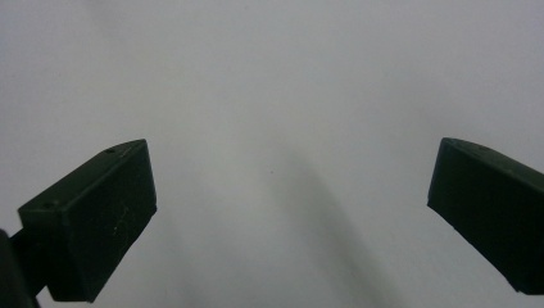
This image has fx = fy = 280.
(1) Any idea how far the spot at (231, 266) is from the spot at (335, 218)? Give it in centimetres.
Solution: 6.4 centimeters
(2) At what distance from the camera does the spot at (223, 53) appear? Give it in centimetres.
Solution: 20.5 centimeters
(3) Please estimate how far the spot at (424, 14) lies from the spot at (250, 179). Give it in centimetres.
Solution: 17.9 centimeters
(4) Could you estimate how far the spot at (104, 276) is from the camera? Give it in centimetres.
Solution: 6.4 centimeters
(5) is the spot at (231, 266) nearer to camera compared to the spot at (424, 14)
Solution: yes
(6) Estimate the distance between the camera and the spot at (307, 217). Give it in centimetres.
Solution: 16.0 centimeters
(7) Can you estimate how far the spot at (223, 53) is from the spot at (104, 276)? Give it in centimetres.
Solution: 17.4 centimeters
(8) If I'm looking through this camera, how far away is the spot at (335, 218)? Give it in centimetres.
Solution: 15.9 centimeters
